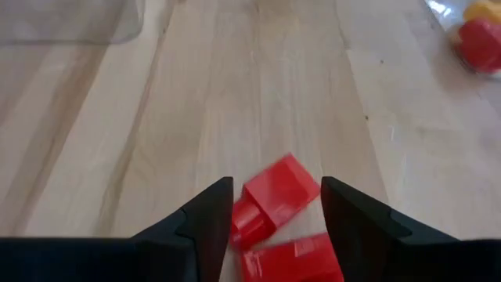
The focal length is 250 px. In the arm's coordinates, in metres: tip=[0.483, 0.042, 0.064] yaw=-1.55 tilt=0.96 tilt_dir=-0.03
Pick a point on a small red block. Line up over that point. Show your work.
Small red block: pixel (274, 197)
Spot straight below the gripper: (266, 213)
Error right in the image: about 0.005 m
Error up in the image: about 0.009 m
Image right, in the arm's axes = (cos(yaw), sin(yaw)) = (cos(-1.55), sin(-1.55)) = (0.021, -1.000)
Image up, in the arm's axes = (-sin(yaw), cos(yaw)) = (1.000, 0.021)
Move = error right * image right + error up * image up = 0.005 * (0.021, -1.000) + 0.009 * (1.000, 0.021) = (0.009, -0.005) m
New position = tip + move = (0.483, 0.042) + (0.009, -0.005) = (0.492, 0.037) m
Distance to move = sqrt(0.009^2 + (-0.005)^2) = 0.010 m
Lined up before moving (within 0.02 m)? 0.010 < 0.02, so yes
